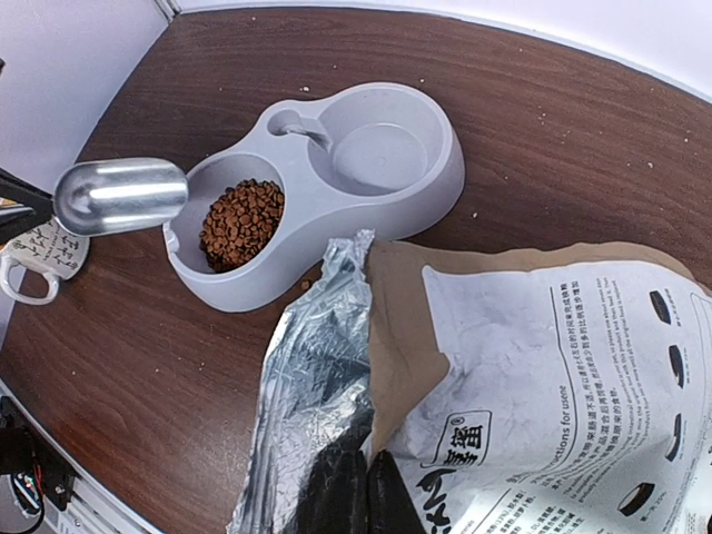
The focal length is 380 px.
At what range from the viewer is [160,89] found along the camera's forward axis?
18.67 inches

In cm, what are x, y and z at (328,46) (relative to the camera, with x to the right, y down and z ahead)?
(-4.3, -28.8, 44.0)

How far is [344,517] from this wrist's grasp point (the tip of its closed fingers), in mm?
32

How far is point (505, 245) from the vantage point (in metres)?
0.32

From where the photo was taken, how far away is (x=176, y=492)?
11.76 inches

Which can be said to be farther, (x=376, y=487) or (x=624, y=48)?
(x=624, y=48)

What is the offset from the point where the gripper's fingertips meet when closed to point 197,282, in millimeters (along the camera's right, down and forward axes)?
(-144, -39, 215)

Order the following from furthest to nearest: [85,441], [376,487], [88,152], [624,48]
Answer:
1. [88,152]
2. [624,48]
3. [85,441]
4. [376,487]

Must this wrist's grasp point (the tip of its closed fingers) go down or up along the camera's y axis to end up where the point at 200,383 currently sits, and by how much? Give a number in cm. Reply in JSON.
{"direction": "down", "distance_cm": 6.0}

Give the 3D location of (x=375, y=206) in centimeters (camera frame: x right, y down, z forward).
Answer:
(1.1, -4.7, 30.3)

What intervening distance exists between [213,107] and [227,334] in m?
0.29

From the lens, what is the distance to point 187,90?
0.46 meters

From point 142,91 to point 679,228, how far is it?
2.436 feet

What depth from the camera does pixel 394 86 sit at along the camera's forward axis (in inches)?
13.27

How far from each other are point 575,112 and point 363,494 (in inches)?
17.16

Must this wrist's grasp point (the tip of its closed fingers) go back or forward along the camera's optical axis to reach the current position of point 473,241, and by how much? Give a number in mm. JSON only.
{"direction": "forward", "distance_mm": 239}

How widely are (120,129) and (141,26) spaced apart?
24.4 centimetres

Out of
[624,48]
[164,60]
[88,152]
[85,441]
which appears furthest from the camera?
[164,60]

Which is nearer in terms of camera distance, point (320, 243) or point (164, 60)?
point (320, 243)

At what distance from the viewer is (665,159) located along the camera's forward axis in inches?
12.75

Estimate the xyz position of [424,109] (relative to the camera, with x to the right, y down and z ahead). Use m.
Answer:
(0.059, -0.146, 0.332)

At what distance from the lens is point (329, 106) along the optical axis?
0.34 meters

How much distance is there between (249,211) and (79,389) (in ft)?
1.01

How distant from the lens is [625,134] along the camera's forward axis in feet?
1.12

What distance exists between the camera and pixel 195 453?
309 mm

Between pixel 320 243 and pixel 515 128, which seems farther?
pixel 515 128

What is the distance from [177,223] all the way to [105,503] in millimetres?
335
